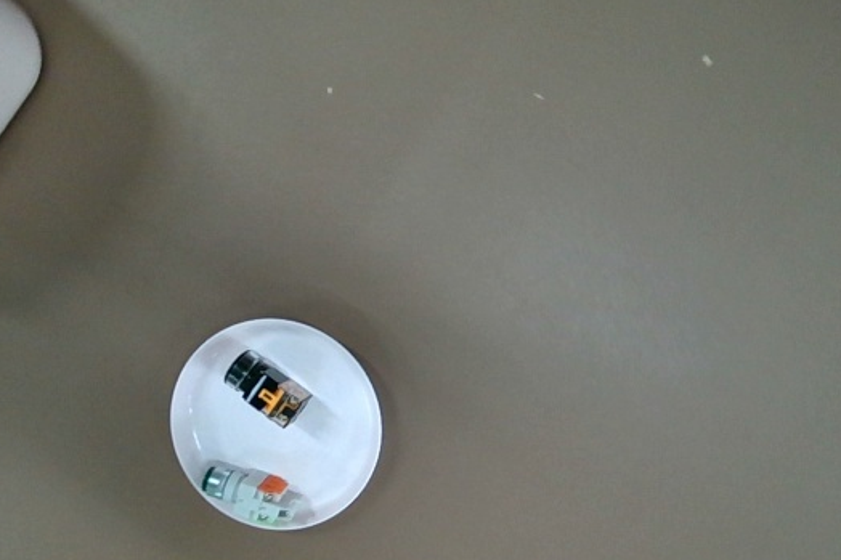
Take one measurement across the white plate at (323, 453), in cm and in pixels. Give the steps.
Actual span ≈ 18.4 cm
Opposite edges: (170, 424), (381, 424)
Span in the image = 381 − 170 = 211 px
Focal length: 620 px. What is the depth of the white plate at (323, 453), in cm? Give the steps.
Depth = focal length × actual span / span in the image = 620 × 18.4 / 211 = 54.1 cm
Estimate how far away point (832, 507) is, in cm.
51.1
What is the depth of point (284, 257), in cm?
52.6
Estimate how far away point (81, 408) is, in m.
0.563
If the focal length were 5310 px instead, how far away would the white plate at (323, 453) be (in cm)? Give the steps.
Depth = focal length × actual span / span in the image = 5310 × 18.4 / 211 = 463.1 cm
